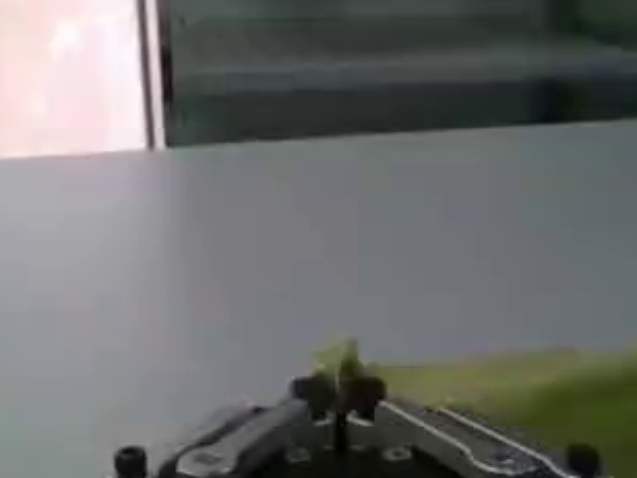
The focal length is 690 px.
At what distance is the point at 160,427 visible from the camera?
270mm

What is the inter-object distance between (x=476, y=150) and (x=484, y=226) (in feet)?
0.507

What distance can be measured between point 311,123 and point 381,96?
0.172m

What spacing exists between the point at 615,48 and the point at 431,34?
36.5 cm

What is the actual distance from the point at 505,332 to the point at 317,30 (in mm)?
1117

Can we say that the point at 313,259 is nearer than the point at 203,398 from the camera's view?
No

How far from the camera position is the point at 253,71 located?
1.085 meters

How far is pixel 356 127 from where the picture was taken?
1.568 meters

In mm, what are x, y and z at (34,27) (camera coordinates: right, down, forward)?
(-646, -479, 1507)

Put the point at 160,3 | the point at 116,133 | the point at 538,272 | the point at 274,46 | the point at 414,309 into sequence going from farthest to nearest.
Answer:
the point at 116,133, the point at 274,46, the point at 160,3, the point at 538,272, the point at 414,309

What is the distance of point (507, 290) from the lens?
14.83 inches

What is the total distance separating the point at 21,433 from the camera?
0.864 feet

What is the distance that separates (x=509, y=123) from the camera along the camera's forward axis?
166.8 centimetres

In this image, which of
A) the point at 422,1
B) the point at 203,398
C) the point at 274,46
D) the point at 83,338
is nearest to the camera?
the point at 203,398

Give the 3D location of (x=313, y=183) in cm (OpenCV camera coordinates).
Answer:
(-0.4, -4.2, 50.7)

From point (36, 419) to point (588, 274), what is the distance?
298 millimetres

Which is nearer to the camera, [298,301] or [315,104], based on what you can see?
[298,301]

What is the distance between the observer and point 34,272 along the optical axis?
374 mm

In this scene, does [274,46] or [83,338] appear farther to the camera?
[274,46]

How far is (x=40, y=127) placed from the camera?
1605 millimetres

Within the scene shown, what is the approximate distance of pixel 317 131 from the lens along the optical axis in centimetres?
154.4

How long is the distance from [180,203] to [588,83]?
4.240ft

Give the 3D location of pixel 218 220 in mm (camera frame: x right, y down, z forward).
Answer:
(-66, -12, 442)
